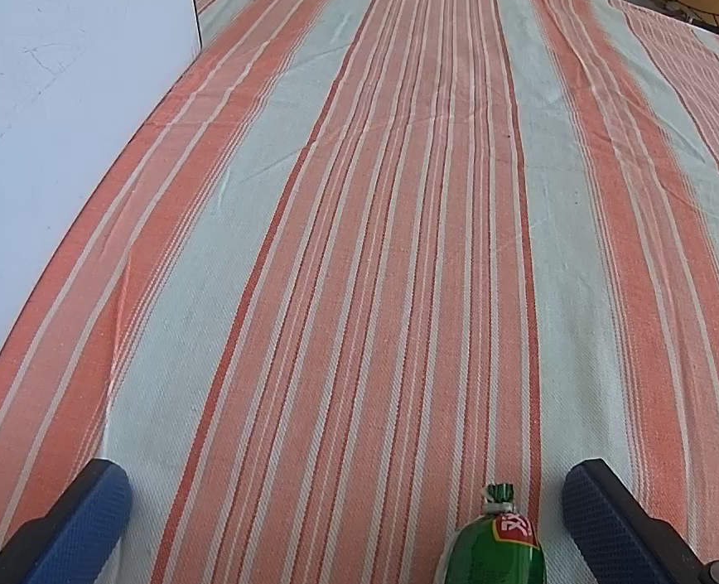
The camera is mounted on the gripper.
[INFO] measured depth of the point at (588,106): 22 centimeters.
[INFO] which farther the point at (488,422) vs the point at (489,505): The point at (488,422).
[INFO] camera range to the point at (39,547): 7 centimeters.
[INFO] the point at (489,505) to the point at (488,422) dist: 3 centimeters.
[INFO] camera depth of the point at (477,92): 22 centimeters.
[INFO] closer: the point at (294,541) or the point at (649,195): The point at (294,541).
